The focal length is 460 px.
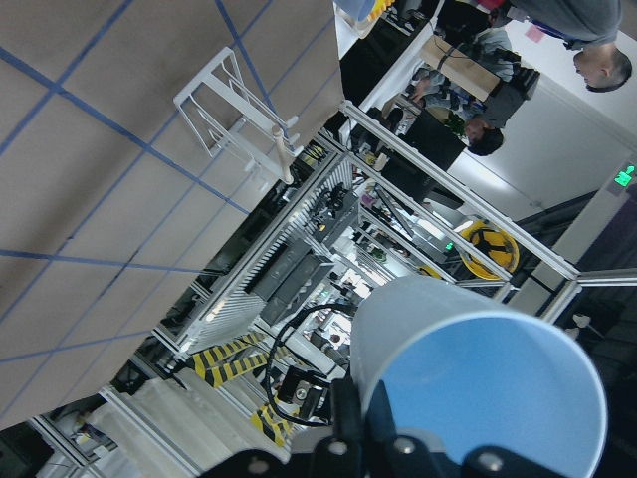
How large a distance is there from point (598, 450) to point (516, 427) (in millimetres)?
36

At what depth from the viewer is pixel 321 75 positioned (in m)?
1.213

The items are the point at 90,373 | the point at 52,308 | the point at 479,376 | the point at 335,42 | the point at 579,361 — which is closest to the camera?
the point at 579,361

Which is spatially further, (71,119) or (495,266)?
(495,266)

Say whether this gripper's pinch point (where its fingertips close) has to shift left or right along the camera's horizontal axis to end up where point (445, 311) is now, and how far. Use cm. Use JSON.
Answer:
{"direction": "right", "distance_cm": 2.7}

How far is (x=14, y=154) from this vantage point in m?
0.564

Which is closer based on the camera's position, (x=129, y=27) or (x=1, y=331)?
(x=129, y=27)

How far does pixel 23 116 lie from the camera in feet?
1.758

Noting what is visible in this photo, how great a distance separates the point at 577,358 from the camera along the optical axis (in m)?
0.140

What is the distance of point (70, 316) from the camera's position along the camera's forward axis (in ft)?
3.135

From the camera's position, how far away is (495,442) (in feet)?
0.581

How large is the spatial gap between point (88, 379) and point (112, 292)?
1.332 feet

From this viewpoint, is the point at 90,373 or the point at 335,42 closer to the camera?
the point at 335,42

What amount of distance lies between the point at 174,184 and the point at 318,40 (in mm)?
464

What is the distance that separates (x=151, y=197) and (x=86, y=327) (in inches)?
14.91

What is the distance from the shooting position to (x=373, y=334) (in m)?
0.167

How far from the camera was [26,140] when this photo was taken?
0.564m

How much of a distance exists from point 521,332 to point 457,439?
0.054 meters

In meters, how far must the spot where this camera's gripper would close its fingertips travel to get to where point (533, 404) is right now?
0.065

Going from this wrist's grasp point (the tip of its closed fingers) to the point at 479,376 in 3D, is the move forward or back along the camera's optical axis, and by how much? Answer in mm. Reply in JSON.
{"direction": "forward", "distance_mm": 34}

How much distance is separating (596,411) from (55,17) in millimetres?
581

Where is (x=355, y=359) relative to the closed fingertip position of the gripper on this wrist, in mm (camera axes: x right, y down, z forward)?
(0, -13, 12)

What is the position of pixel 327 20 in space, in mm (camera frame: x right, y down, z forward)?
(15, -491, 1028)

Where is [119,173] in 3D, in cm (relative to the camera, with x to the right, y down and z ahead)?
(-33.5, -11.2, 76.8)

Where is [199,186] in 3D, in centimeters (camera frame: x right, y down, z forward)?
(-27.8, -12.4, 105.6)

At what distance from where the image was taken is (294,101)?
1180 millimetres

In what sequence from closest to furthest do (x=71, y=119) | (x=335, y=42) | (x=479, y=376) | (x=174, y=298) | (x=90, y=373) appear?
(x=479, y=376) → (x=71, y=119) → (x=335, y=42) → (x=90, y=373) → (x=174, y=298)
